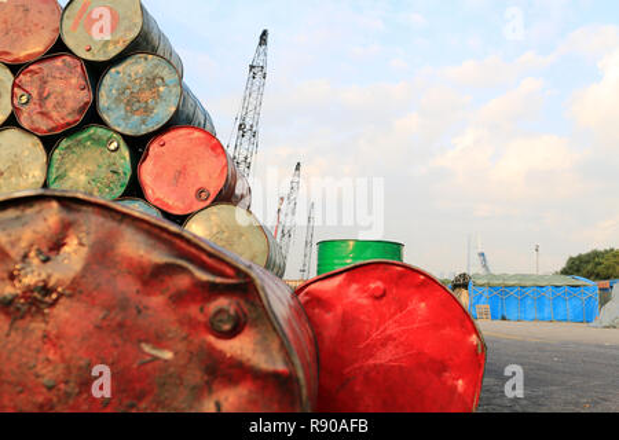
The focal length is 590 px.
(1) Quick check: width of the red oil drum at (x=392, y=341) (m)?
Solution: 0.6 m
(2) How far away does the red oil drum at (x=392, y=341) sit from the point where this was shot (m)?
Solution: 1.7 m
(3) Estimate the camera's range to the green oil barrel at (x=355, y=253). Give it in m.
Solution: 3.7 m
